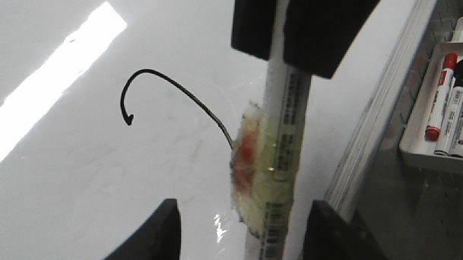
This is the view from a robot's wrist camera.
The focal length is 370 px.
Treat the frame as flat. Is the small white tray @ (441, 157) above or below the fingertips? Above.
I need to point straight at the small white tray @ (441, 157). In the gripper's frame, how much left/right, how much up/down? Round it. 0.22 metres right / 0.11 metres down.
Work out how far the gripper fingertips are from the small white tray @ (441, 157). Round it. About 0.36 metres.
